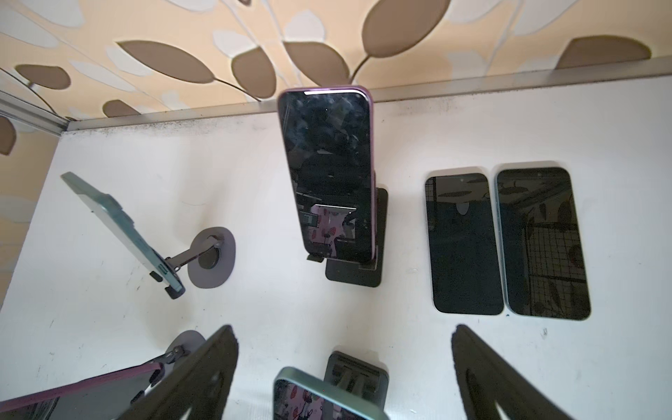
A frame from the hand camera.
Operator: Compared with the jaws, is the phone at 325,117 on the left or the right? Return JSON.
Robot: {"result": "left"}
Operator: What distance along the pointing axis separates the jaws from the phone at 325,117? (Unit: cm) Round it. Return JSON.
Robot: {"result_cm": 11}
